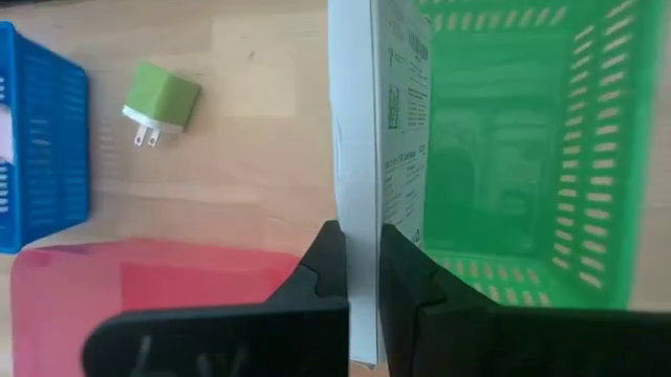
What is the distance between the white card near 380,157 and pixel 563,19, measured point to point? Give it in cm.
15.2 cm
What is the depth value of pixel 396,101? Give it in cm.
10.3 cm
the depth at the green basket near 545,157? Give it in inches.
6.9 in
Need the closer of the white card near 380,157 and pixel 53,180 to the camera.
the white card near 380,157
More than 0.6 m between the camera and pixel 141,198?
no
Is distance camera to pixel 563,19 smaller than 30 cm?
yes
